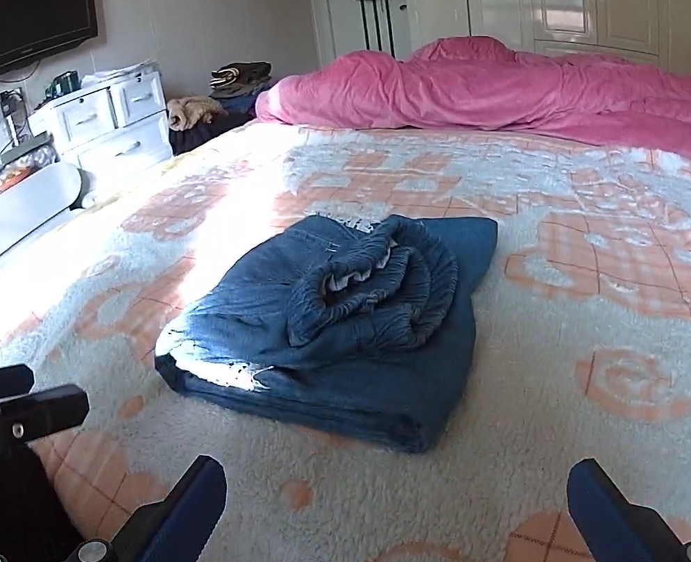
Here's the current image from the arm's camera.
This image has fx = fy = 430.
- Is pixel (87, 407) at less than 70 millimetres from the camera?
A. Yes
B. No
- B.
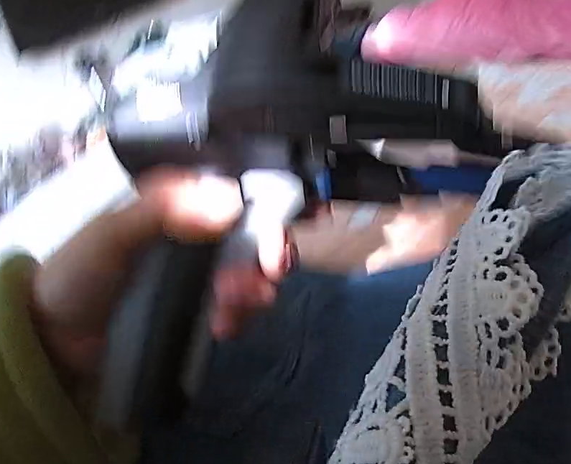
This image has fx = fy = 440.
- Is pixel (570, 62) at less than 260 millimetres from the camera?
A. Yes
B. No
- B.
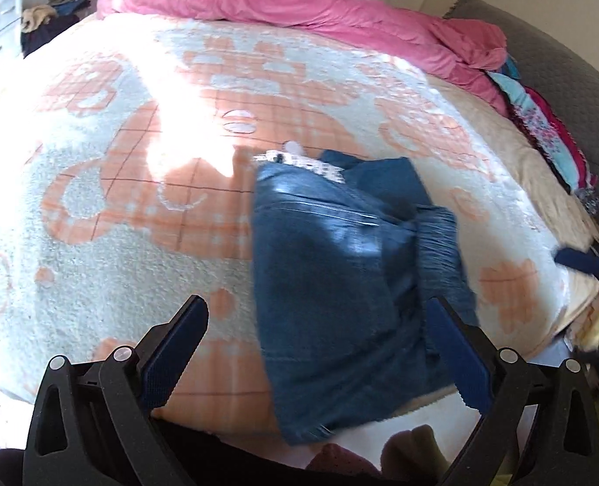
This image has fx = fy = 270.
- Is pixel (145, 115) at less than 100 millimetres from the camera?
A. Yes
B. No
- B.
